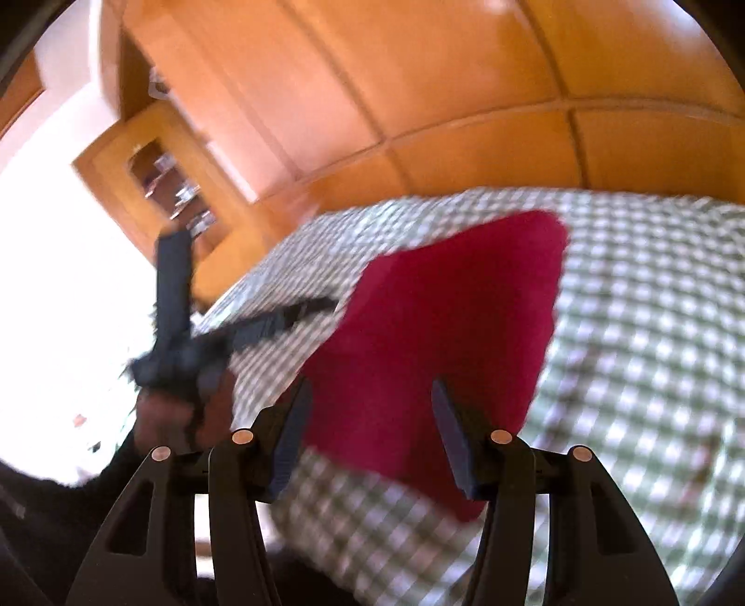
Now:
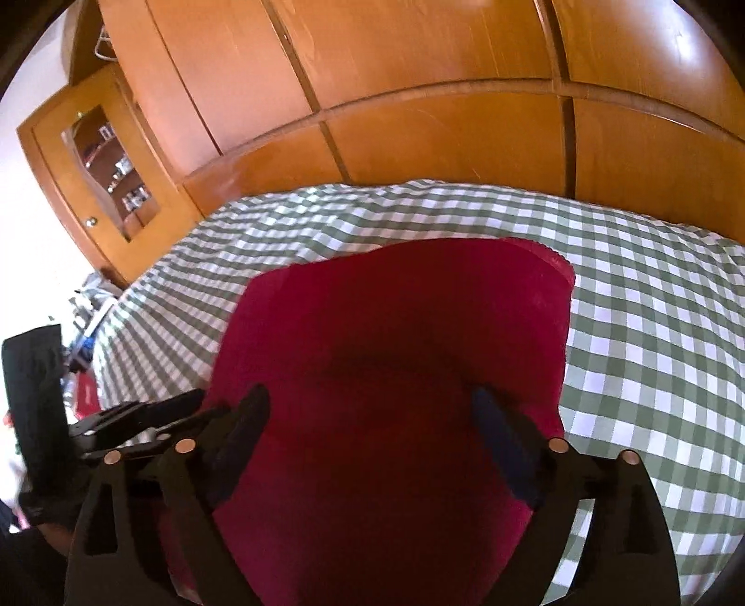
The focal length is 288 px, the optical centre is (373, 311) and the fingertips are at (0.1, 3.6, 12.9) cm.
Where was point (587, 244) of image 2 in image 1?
[590, 222]
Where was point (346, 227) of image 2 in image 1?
[421, 230]
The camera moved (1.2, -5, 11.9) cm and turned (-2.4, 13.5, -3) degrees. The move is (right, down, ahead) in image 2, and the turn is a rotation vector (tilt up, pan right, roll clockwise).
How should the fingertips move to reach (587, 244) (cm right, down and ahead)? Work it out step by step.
Same point in image 1: (590, 222)
Lens distortion: too large to triangulate
Depth by eye: about 20.1 cm
Right of the camera: about 19.3 cm
Down from the camera: about -6.0 cm
From the fingertips = (right, down, depth) - fingertips = (19.3, -6.0, 20.1) - (0.1, 3.6, 12.9) = (19.2, -9.6, 7.2) cm
Would closing now pinch that exact spot? no
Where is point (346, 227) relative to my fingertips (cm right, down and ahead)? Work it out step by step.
Same point in image 1: (421, 230)
Lens distortion: too large to triangulate
Depth by eye: about 33.8 cm
Right of the camera: about -3.3 cm
Down from the camera: about -10.1 cm
From the fingertips = (right, down, depth) - fingertips = (-3.3, -10.1, 33.8) - (0.1, 3.6, 12.9) = (-3.4, -13.7, 20.9) cm
Would closing now pinch that exact spot? no
